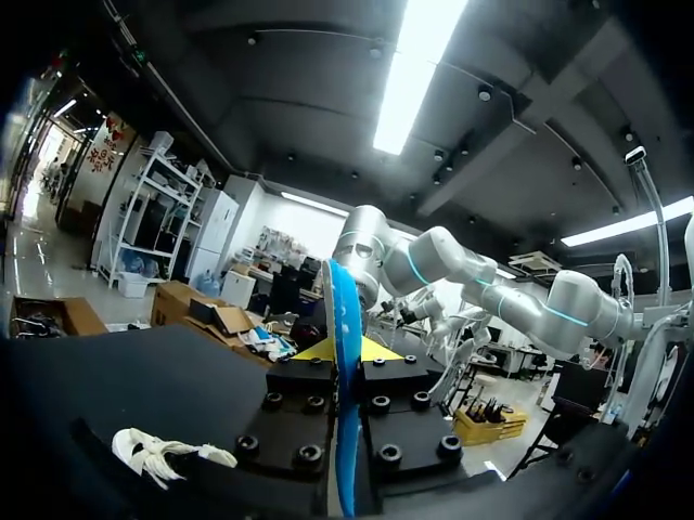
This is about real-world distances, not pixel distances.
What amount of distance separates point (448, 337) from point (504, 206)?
3.142 m

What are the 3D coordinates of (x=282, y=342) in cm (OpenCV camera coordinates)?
(-42.8, 57.1, 134.8)

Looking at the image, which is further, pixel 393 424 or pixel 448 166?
pixel 448 166

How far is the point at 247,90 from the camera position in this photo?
2.710m

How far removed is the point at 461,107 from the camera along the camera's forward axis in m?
2.040

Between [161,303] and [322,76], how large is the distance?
3.045 meters

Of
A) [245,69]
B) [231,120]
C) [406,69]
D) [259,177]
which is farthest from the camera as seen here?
[259,177]

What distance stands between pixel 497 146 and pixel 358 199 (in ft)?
10.203

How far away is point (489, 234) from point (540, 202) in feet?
6.105

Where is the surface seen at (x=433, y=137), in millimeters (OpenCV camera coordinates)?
(1176, -1643, 2766)

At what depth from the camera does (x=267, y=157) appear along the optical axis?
483.4cm

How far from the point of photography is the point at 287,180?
4.735 m

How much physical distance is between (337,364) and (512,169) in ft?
12.145

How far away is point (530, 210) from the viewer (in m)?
3.203

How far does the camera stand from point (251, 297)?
4.126 meters

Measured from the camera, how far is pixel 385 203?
4.707m

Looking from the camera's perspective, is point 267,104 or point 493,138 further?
point 267,104

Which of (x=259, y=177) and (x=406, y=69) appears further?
(x=259, y=177)

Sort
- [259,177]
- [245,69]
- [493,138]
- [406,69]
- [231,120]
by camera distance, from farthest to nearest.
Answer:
[259,177] > [231,120] > [245,69] > [493,138] > [406,69]

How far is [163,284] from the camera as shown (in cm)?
140.5

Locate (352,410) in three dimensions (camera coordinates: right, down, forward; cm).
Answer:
(0.2, 7.7, 9.4)

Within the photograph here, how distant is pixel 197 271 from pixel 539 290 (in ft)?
26.923

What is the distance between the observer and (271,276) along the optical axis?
4.437m
